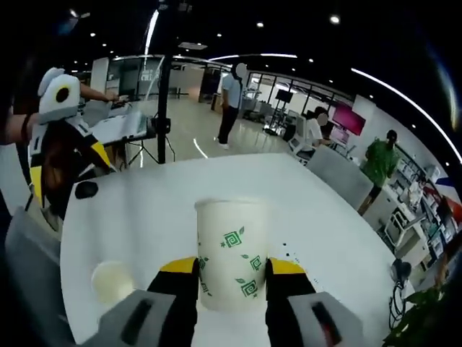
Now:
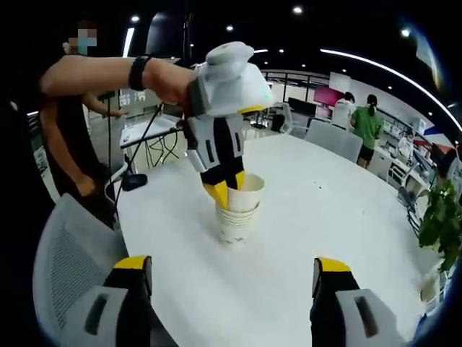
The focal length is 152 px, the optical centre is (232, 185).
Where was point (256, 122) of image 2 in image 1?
[270, 127]
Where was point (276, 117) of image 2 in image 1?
[290, 127]
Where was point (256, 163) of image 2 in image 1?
[221, 195]
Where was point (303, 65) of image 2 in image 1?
[330, 81]
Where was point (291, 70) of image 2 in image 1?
[317, 83]
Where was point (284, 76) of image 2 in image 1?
[309, 87]
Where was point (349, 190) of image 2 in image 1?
[331, 259]
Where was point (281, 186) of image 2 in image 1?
hidden
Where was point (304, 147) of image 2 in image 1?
[301, 178]
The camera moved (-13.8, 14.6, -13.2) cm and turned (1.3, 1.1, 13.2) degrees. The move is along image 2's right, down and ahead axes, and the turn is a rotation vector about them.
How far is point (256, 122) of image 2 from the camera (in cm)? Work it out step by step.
In image 1: (270, 127)
Lens distortion: small
Corrected for the turn = (270, 127) rotated by (-1.3, -1.1, -13.2) degrees = (253, 124)
Disparity in x = 253 - 256 = -3 px, too small to triangulate
Estimated depth: about 446.8 cm
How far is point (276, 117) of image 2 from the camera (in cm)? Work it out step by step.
In image 1: (290, 127)
Lens distortion: too large to triangulate
Estimated depth: about 368.7 cm
